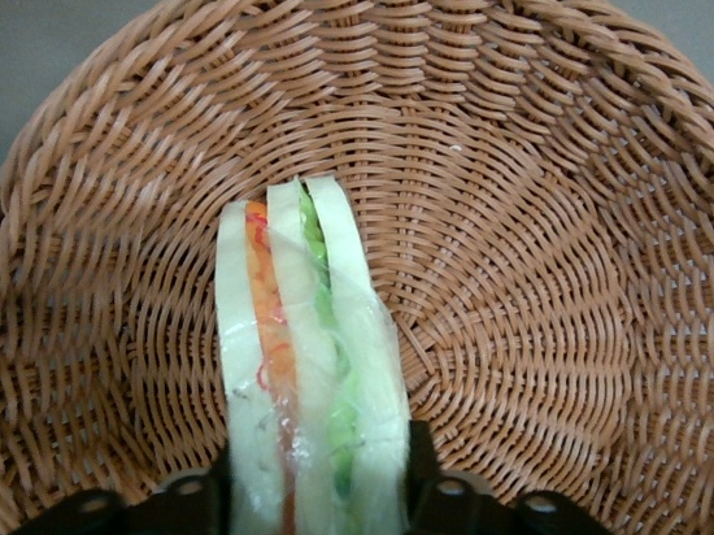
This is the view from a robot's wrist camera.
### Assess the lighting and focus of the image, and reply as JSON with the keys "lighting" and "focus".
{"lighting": "fairly even, with some glare", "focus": "slightly soft"}

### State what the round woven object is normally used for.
Holding or carrying items

### When you look at this photo, can you tell me which of the two, pixel [270, 136] or the sandwich at [305, 382], is positioned farther away from the camera that took it?
pixel [270, 136]

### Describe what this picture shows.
A gripper holds a clear-wrapped sandwich with orange and green fillings over a round brown wicker basket.

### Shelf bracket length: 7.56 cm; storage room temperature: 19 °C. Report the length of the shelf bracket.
The shelf bracket is 7.56 cm long.

